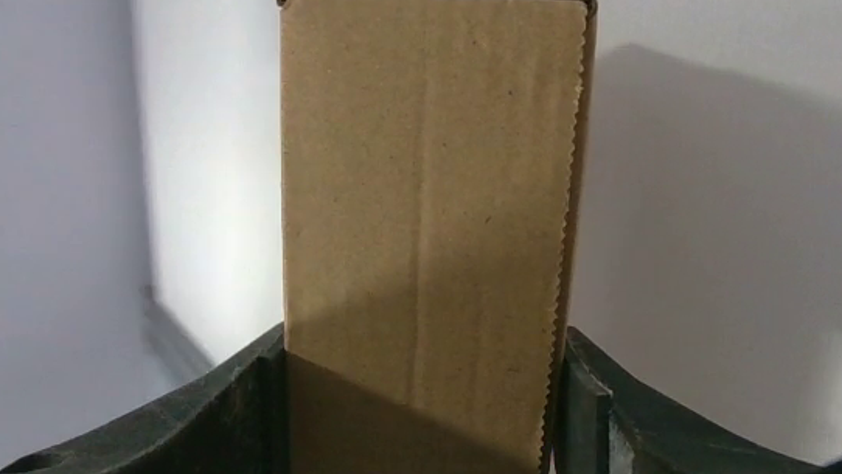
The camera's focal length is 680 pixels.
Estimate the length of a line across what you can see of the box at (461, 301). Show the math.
Physical size ≈ 5.0 cm
Edges: (285, 301), (566, 301)
Apparent size = 566 - 285 = 281 px
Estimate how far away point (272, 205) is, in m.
0.402
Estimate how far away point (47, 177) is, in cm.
61.4
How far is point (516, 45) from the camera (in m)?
0.104
